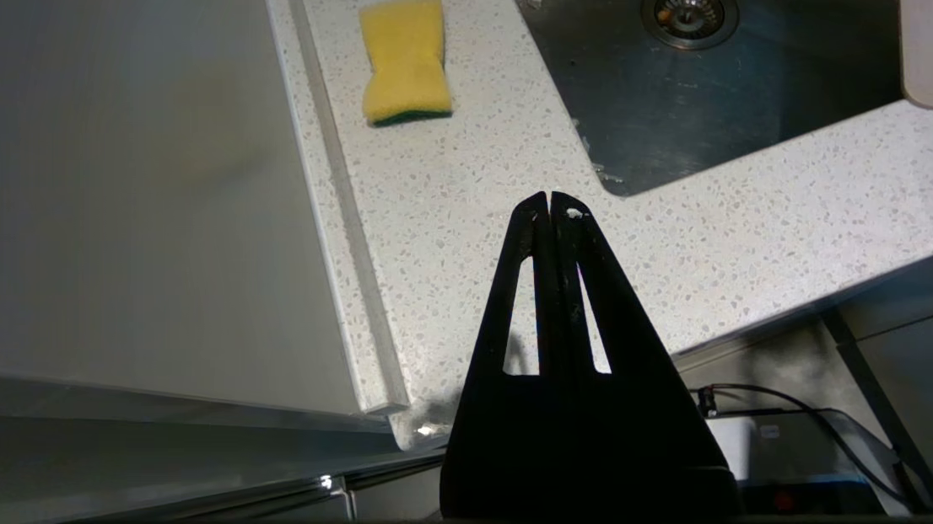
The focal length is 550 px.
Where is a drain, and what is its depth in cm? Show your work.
Location: (691, 7)
Edge pixels: (642, 11), (737, 11)
Span in the image = 737 - 642 = 95 px
Real span: about 11.7 cm
Depth = focal length * real span / span in the image = 550 * 11.7 / 95 = 67.7 cm
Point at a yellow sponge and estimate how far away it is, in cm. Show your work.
Location: (401, 24)
Edge pixels: (371, 63), (443, 56)
Span in the image = sqrt((443 - 371)^2 + (63 - 56)^2) = 72 px
Real span: about 4.8 cm
Depth = focal length * real span / span in the image = 550 * 4.8 / 72 = 36.7 cm
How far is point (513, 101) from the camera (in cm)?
38.1
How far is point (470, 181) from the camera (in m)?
0.359
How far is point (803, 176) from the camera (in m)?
0.349
